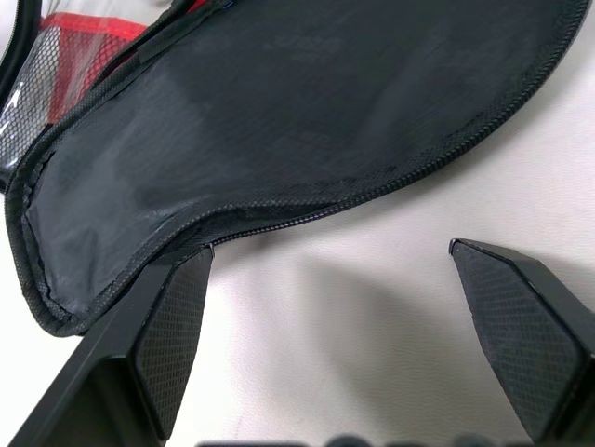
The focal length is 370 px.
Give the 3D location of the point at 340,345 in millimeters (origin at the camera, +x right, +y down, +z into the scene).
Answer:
(15, 38, 115)

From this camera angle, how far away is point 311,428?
0.109m

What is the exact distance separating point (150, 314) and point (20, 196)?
176 mm

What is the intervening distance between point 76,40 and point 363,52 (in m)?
0.207

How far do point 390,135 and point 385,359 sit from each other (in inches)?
2.69

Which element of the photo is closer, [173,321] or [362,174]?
[173,321]

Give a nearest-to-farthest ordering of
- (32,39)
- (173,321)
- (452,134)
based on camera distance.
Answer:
(173,321)
(452,134)
(32,39)

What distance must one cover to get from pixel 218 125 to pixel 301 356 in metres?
0.094

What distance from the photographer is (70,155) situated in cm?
18.5

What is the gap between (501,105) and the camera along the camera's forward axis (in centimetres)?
10.3

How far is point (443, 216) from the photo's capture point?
11.2 centimetres

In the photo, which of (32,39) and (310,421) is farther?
(32,39)

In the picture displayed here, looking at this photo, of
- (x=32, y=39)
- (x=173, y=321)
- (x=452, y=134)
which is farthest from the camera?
(x=32, y=39)

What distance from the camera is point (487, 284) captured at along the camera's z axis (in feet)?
0.279

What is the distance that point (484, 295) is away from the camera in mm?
87

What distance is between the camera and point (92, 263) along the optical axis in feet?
0.462

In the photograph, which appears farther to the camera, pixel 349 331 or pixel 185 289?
pixel 349 331

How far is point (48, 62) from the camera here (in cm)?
24.5

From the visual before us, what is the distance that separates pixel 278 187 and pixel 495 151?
6.7 centimetres

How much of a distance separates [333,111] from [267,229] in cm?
5.0

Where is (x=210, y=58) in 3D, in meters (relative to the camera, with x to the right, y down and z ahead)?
(-0.038, -0.076, 0.169)

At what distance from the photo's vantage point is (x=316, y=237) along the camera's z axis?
0.130m

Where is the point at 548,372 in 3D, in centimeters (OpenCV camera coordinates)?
(4.6, 2.7, 6.5)
